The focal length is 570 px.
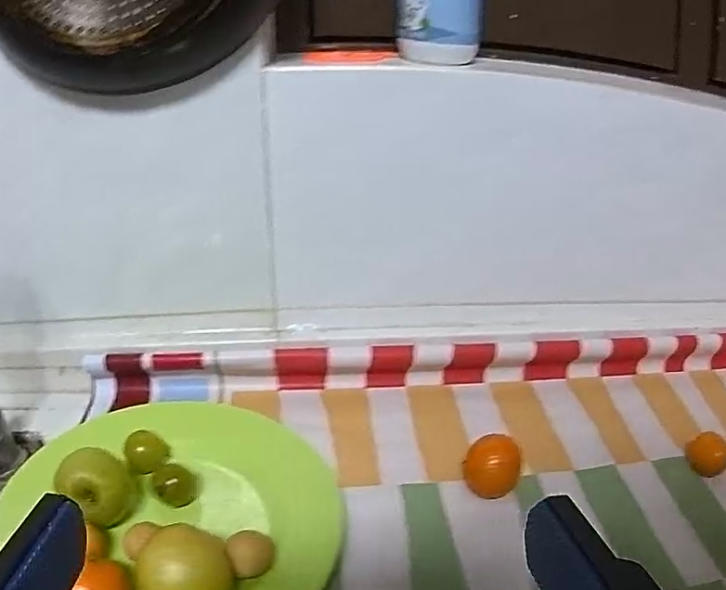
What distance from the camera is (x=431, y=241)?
0.435m

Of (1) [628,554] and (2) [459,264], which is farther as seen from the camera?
(2) [459,264]

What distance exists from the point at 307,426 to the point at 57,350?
22.0cm

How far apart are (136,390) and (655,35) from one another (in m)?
0.560

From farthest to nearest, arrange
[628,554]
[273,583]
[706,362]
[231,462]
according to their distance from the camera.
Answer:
[706,362] → [231,462] → [628,554] → [273,583]

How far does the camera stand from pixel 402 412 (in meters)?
0.430

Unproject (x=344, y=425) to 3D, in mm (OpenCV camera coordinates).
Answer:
(-13, 96, 415)

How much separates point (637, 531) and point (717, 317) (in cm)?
27.7

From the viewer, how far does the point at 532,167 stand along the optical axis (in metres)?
0.415

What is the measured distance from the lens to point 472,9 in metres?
0.370

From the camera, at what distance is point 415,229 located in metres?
0.429

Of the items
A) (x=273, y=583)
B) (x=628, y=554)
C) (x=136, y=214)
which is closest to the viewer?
(x=273, y=583)

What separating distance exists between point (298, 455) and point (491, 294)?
0.682 ft

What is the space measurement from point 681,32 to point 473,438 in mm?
420

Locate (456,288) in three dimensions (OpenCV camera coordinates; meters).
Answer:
(0.075, -0.006, 0.454)

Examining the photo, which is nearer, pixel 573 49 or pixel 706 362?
pixel 573 49

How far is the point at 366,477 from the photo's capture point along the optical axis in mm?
368

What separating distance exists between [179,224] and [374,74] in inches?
7.00

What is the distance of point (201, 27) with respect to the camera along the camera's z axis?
0.314m

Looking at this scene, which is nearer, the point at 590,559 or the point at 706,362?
the point at 590,559

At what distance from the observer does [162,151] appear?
0.380 metres

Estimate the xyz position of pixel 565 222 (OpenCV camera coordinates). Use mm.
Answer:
(164, -60, 439)

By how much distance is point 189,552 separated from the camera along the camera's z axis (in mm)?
249
